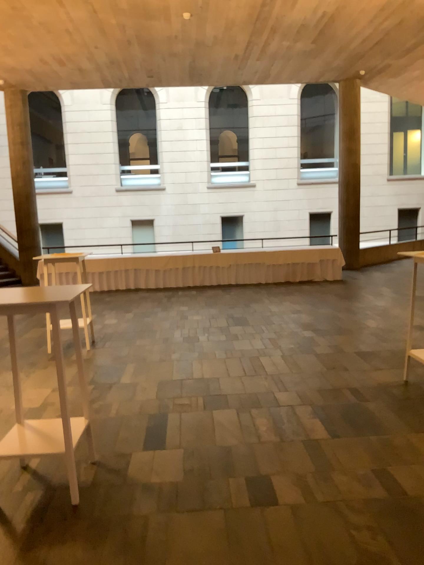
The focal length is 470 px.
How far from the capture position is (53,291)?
273cm

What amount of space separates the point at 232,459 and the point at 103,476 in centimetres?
81

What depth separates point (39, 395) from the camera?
4.24m

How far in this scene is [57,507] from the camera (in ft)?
8.64

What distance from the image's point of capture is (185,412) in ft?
12.5

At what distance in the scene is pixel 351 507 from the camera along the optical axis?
8.19 ft

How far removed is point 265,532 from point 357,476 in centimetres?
73

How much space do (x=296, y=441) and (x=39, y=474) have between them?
1671 millimetres

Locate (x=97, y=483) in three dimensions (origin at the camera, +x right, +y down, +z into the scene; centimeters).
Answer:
(-68, 124, 284)

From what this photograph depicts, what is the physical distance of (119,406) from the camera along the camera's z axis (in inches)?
158

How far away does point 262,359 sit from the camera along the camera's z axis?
4.95 m

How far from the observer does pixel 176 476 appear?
9.45 feet

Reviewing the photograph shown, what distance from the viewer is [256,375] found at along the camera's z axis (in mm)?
4551

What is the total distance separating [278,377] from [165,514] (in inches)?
84.6

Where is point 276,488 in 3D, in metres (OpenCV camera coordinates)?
(0.37, 1.21, 2.71)

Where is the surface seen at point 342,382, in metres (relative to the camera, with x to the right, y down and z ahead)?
(1.18, 0.95, 4.25)
